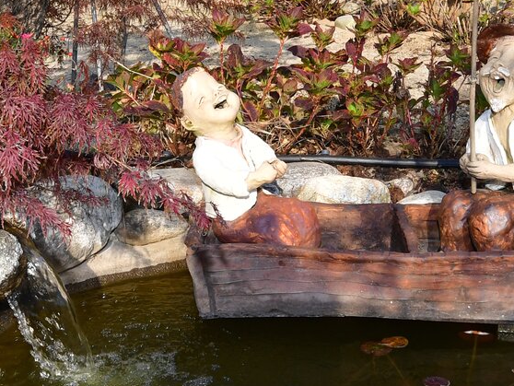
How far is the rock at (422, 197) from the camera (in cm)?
340.9
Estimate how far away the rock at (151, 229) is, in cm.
320.0
